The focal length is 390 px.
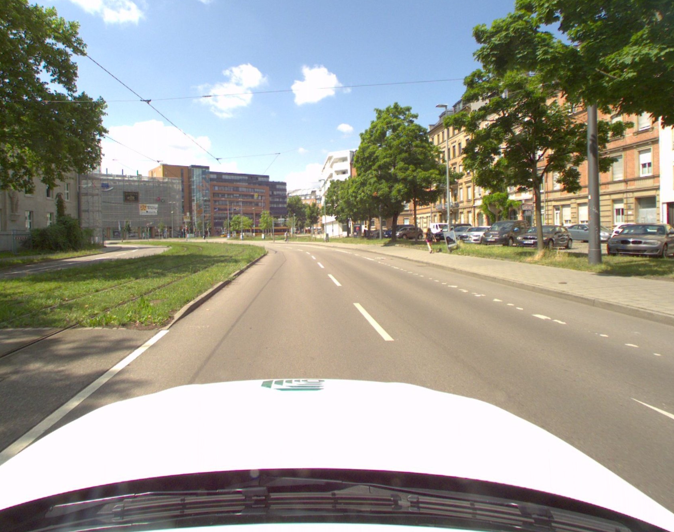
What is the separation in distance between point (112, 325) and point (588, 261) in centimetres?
1514

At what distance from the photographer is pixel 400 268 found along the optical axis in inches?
668

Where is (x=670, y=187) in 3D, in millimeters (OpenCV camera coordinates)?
(22814, -5563, 29895)

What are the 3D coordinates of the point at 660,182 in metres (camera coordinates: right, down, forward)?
(22.70, -6.01, 30.57)

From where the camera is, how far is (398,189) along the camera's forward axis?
97.1 ft

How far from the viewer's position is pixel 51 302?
25.4ft

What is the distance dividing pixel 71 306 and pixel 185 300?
2.21 metres

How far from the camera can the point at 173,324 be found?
20.1ft

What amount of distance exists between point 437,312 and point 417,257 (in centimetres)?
1364

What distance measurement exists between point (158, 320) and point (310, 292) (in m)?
4.26

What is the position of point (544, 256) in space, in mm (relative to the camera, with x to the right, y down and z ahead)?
(7956, -442, 16437)

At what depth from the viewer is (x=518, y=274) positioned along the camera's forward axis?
42.6 ft

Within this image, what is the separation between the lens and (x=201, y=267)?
50.1 feet

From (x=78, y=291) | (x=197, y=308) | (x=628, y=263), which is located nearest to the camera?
(x=197, y=308)

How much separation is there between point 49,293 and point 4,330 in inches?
142

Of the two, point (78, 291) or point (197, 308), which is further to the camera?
point (78, 291)

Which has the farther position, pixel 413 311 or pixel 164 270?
pixel 164 270

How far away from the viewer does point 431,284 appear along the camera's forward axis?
1191 centimetres

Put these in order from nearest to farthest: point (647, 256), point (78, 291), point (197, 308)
point (197, 308)
point (78, 291)
point (647, 256)

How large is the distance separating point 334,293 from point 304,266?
301 inches

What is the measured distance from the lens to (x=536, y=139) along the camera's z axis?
16.7 m

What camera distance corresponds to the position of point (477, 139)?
17.0 meters

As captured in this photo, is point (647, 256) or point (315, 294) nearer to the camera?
point (315, 294)
